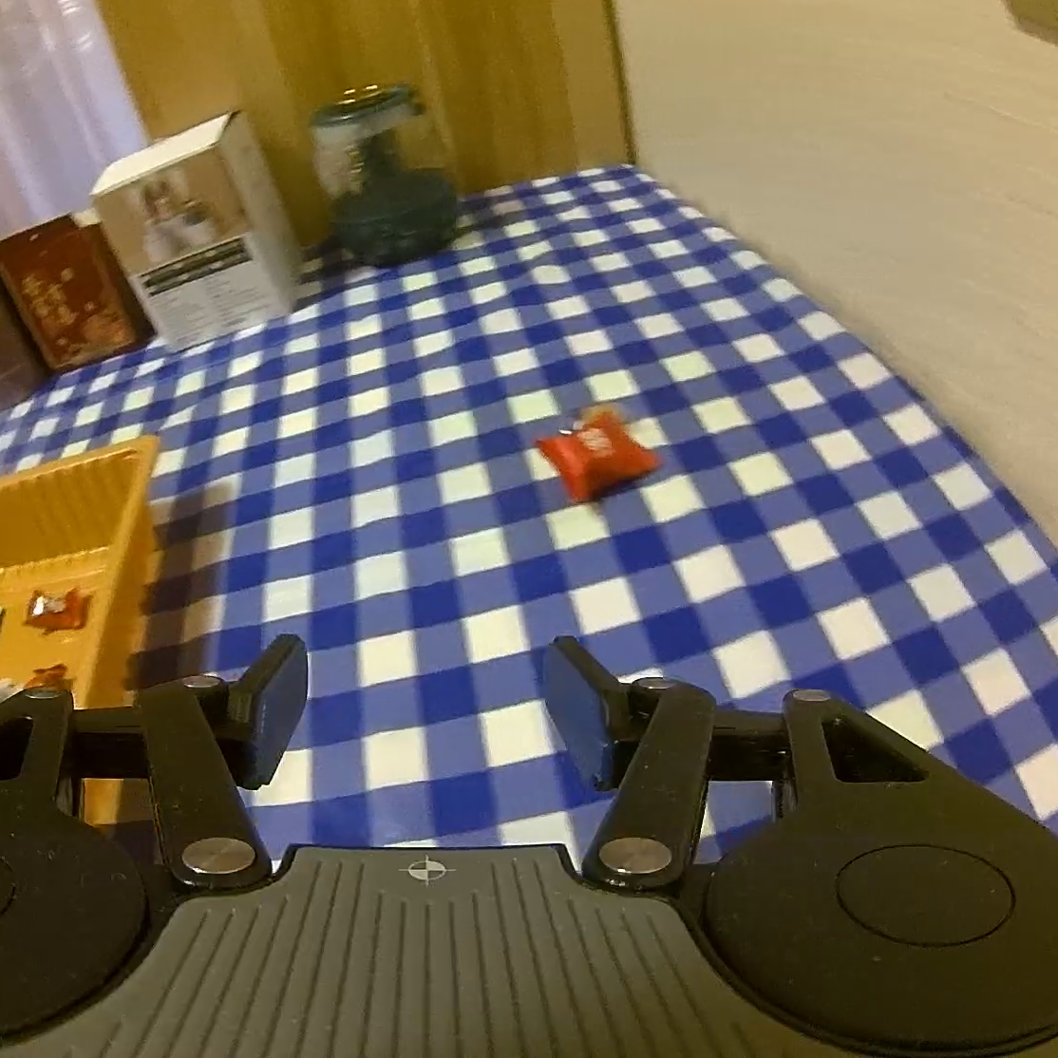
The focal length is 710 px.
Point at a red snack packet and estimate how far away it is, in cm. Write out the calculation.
Pixel: (598, 455)
Opposite edges: (579, 421), (617, 484)
Size in pixels = sqrt((617 - 579)^2 + (484 - 421)^2) = 74 px
True size ≈ 4.1 cm
Distance from the camera = focal length * true size / size in pixels = 710 * 4.1 / 74 = 39.3 cm
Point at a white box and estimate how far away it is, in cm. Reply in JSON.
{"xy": [192, 216], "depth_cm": 57.9}
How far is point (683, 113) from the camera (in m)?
0.588
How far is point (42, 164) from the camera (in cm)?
136.4
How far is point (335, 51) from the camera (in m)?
0.626
